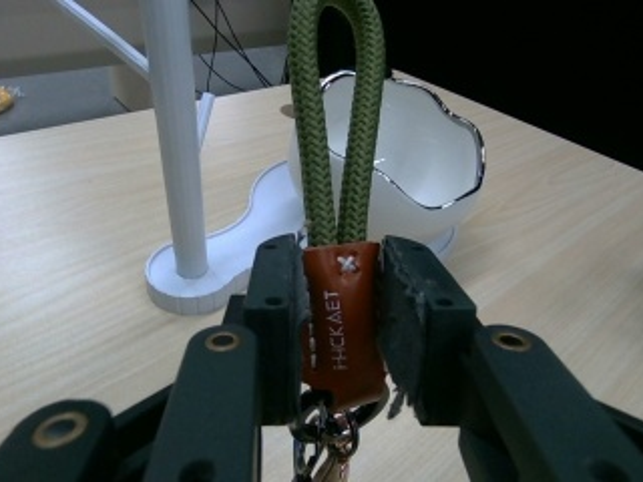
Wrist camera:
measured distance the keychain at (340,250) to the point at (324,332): 0.018 m
